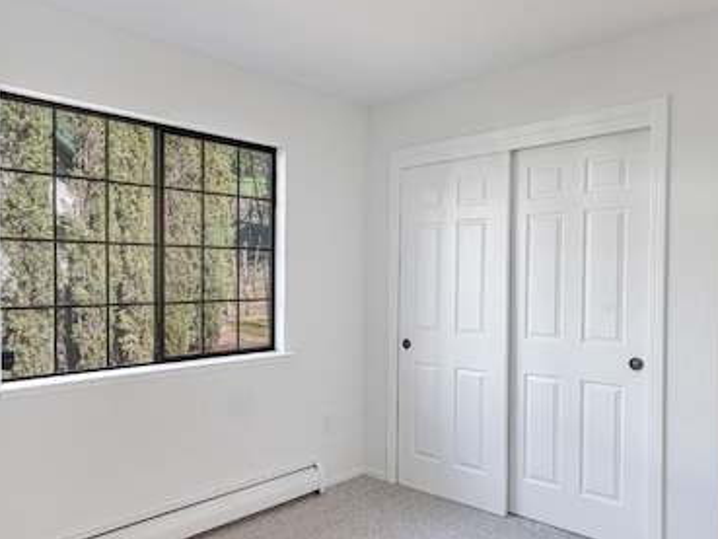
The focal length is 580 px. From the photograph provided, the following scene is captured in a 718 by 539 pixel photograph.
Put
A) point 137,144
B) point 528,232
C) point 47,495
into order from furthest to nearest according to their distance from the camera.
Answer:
point 528,232 > point 137,144 > point 47,495

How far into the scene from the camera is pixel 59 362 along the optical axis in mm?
2547

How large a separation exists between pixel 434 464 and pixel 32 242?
2.66 meters

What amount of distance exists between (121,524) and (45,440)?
1.90 feet

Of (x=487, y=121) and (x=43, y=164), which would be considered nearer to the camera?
(x=43, y=164)

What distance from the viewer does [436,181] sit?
3750mm

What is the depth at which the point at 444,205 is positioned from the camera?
3.71 meters

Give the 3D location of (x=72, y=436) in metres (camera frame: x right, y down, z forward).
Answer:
(-1.28, 0.75, 2.50)

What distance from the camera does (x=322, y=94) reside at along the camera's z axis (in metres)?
3.75

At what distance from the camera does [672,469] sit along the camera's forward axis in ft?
9.31

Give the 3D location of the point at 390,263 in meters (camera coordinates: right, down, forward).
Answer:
(0.19, -0.04, 3.94)

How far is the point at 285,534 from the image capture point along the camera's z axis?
3042mm

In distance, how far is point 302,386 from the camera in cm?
363

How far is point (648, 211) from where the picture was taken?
2955mm

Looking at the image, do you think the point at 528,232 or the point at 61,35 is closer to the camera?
the point at 61,35

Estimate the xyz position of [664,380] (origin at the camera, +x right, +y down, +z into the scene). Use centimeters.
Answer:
(140, 52, 286)

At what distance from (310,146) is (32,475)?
2.37 meters

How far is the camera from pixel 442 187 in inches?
147

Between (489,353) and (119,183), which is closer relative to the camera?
(119,183)

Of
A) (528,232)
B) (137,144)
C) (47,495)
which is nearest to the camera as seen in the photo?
(47,495)

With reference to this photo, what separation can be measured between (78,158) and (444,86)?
2188mm

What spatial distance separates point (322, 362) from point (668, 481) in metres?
1.94

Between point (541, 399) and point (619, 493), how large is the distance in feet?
1.87
